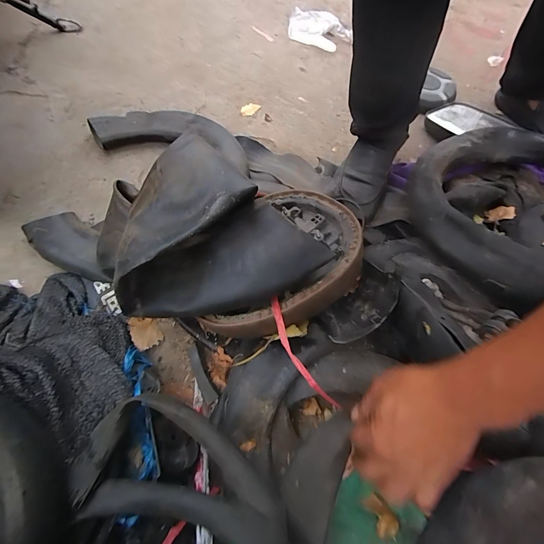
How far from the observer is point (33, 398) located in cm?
42.9

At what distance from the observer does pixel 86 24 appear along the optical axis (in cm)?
94.1

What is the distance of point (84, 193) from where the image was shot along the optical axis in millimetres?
670

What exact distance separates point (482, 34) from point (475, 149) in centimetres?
50.7

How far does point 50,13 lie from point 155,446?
1158 mm

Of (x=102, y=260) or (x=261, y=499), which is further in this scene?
(x=102, y=260)

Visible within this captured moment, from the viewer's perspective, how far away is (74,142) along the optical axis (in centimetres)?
73.3

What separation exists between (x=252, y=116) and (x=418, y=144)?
1.249 feet

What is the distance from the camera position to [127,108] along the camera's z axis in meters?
0.799

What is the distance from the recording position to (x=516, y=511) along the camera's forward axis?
1.015ft

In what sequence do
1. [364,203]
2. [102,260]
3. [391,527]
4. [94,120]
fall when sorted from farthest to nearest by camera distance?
[94,120], [364,203], [102,260], [391,527]

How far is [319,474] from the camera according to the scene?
0.352 meters

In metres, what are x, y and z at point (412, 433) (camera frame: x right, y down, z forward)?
(0.117, 0.135, 0.280)

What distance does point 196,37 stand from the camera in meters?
0.913

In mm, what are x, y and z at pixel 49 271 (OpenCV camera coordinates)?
(-392, -2, 593)

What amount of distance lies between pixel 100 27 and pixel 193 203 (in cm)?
91.0

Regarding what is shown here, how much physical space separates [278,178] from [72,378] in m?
0.491

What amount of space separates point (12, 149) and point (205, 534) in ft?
2.636

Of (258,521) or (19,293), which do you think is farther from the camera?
(19,293)

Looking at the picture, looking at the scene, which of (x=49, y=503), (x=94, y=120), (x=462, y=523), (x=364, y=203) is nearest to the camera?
(x=462, y=523)

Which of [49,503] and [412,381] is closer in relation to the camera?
[412,381]

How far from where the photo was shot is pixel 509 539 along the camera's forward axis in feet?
0.983

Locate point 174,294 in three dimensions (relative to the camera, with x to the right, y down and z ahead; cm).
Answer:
(-13.2, 3.1, 45.6)
